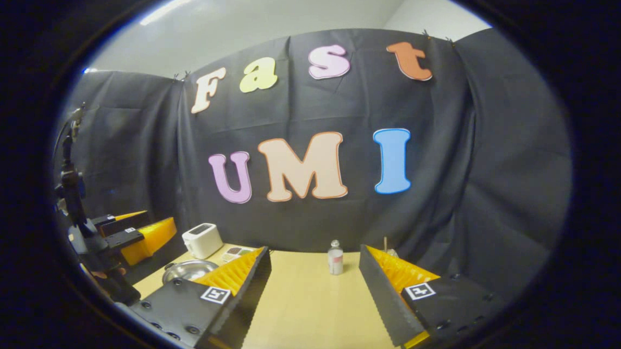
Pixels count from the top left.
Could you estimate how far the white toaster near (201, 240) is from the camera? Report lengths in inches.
Along the camera's viewing axis, the white toaster near (201, 240) is 29.5 inches out.
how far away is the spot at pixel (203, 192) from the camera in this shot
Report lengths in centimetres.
Along the camera's viewing axis, the spot at pixel (203, 192) is 84.7 centimetres out.
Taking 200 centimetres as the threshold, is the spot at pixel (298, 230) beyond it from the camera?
no
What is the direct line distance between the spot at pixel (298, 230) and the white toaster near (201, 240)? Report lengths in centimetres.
The 3D distance between the spot at pixel (298, 230) and the white toaster near (201, 240) comes to 54.2 centimetres.
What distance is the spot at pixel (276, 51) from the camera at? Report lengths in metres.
Relative to the camera, the spot at pixel (276, 51) sits at a depth of 0.648 metres.
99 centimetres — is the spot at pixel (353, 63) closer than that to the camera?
yes
